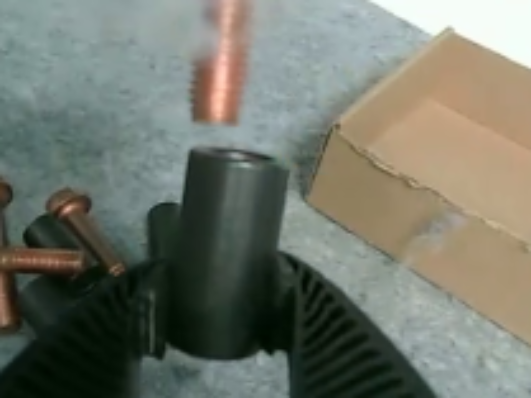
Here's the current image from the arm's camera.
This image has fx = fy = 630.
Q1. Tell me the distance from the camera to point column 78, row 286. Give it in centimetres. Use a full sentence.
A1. In this image, the depth of point column 78, row 286 is roughly 24.9 cm.

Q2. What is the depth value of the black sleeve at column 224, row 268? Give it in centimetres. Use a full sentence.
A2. The black sleeve at column 224, row 268 appears at a camera distance of 11.3 cm.

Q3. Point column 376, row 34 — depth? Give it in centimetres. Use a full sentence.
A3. The camera's distance to point column 376, row 34 comes out to 46.7 cm.

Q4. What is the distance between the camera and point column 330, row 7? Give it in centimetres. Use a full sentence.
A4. By my estimate, point column 330, row 7 is 48.4 cm from the camera.

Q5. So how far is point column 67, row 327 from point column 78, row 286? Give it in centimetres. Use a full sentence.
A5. The direct distance between point column 67, row 327 and point column 78, row 286 works out to 15.6 cm.

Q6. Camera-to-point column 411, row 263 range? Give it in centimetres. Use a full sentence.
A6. Point column 411, row 263 has a depth from the camera of 29.8 cm.

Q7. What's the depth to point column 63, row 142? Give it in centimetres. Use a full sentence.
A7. From where the picture was taken, point column 63, row 142 is about 31.2 cm away.

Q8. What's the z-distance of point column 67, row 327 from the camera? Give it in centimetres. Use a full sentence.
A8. The camera sees point column 67, row 327 at a depth of 9.9 cm.

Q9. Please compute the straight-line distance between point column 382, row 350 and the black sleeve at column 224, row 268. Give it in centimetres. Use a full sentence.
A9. The 3D distance between point column 382, row 350 and the black sleeve at column 224, row 268 comes to 3.1 cm.

